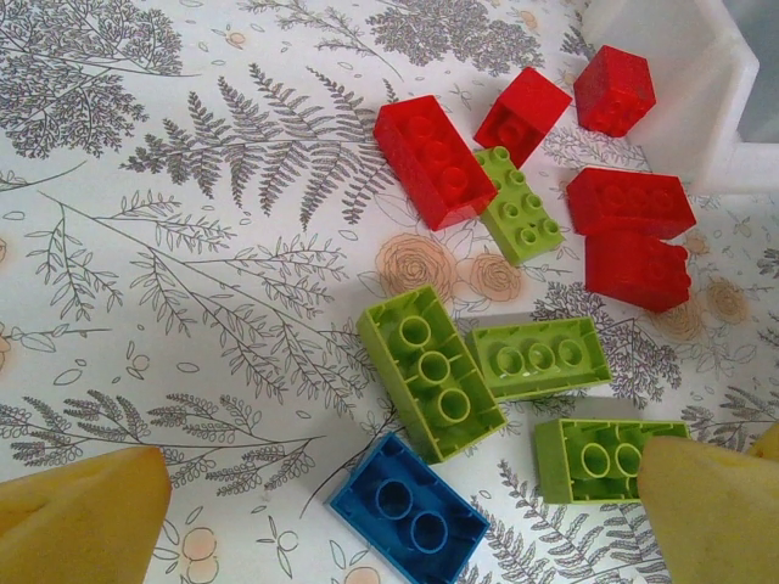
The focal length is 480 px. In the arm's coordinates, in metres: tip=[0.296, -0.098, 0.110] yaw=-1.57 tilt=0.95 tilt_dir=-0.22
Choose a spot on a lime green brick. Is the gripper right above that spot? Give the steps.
Lime green brick: at (517, 222)
Going straight down, the gripper lands at: (337, 493)
Error right in the picture: about 0.087 m
Error up in the picture: about 0.129 m
Picture right, in the arm's axes = (cos(yaw), sin(yaw)) = (cos(-1.57), sin(-1.57)) = (0.001, -1.000)
Picture up, in the arm's axes = (-sin(yaw), cos(yaw)) = (1.000, 0.001)
Move = error right * picture right + error up * picture up = 0.087 * (0.001, -1.000) + 0.129 * (1.000, 0.001) = (0.129, -0.087) m
Target = tip + move = (0.296, -0.098) + (0.129, -0.087) = (0.425, -0.185) m
Length of the move = sqrt(0.129^2 + (-0.087)^2) = 0.156 m
Lined up (within 0.02 m)? 0.156 >= 0.02, so no
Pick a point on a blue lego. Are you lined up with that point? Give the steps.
Blue lego: at (396, 501)
Going straight down, the gripper lands at: (337, 493)
Error right in the picture: about 0.021 m
Error up in the picture: about -0.002 m
Picture right, in the arm's axes = (cos(yaw), sin(yaw)) = (cos(-1.57), sin(-1.57)) = (0.001, -1.000)
Picture up, in the arm's axes = (-sin(yaw), cos(yaw)) = (1.000, 0.001)
Move = error right * picture right + error up * picture up = 0.021 * (0.001, -1.000) + (-0.002) * (1.000, 0.001) = (-0.002, -0.021) m
Target = tip + move = (0.296, -0.098) + (-0.002, -0.021) = (0.294, -0.119) m
Length of the move = sqrt((-0.002)^2 + (-0.021)^2) = 0.021 m
Lined up (within 0.02 m)? 0.021 >= 0.02, so no
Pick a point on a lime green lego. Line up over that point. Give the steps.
Lime green lego: at (447, 408)
Going straight down, the gripper lands at: (337, 493)
Error right in the picture: about 0.043 m
Error up in the picture: about 0.032 m
Picture right, in the arm's axes = (cos(yaw), sin(yaw)) = (cos(-1.57), sin(-1.57)) = (0.001, -1.000)
Picture up, in the arm's axes = (-sin(yaw), cos(yaw)) = (1.000, 0.001)
Move = error right * picture right + error up * picture up = 0.043 * (0.001, -1.000) + 0.032 * (1.000, 0.001) = (0.032, -0.043) m
Target = tip + move = (0.296, -0.098) + (0.032, -0.043) = (0.328, -0.141) m
Length of the move = sqrt(0.032^2 + (-0.043)^2) = 0.054 m
Lined up already (within 0.02 m)? 0.054 >= 0.02, so no
